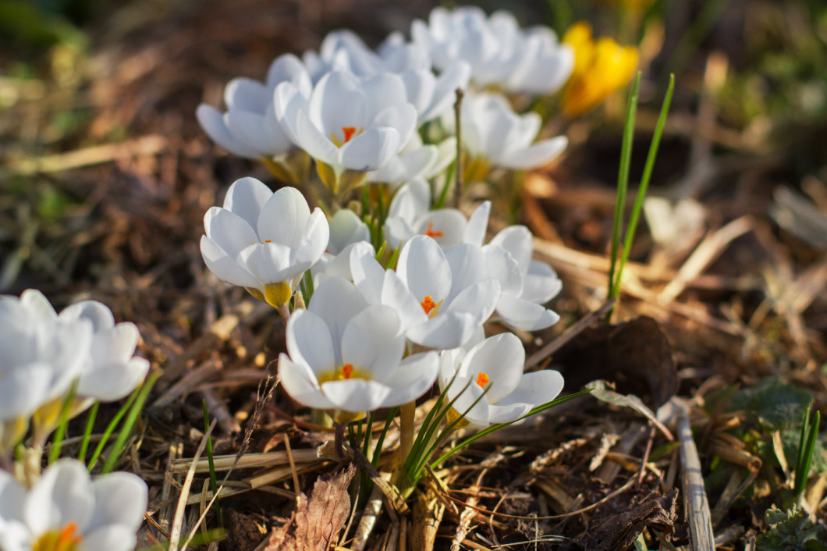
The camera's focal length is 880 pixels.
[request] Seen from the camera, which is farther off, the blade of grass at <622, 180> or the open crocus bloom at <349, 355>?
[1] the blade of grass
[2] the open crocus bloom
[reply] 1
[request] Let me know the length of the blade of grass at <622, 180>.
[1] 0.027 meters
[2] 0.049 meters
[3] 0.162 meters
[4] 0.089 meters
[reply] 4
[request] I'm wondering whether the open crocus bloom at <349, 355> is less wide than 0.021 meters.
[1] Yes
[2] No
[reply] 2
